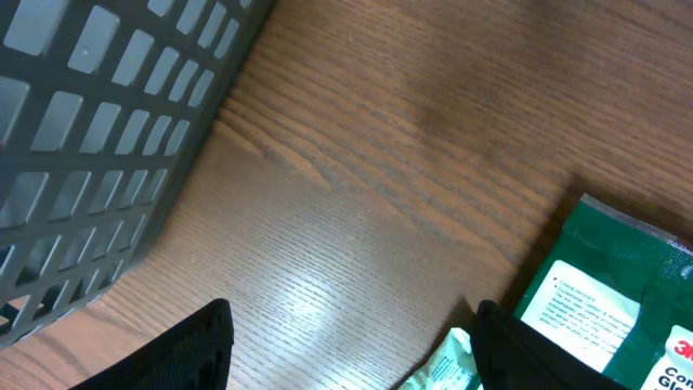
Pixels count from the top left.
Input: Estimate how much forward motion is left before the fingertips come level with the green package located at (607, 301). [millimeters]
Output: Approx. 88 mm.
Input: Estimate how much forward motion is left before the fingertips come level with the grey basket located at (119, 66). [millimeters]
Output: Approx. 94 mm.
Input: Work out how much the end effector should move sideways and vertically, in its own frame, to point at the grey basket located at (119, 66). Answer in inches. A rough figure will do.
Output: You'd move 4 in left and 2 in up.
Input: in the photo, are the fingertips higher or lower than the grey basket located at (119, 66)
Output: In the photo, the fingertips appear lower than the grey basket located at (119, 66).
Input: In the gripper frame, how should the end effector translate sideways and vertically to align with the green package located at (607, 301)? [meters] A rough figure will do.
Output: Shift 0.15 m right and 0.08 m down.
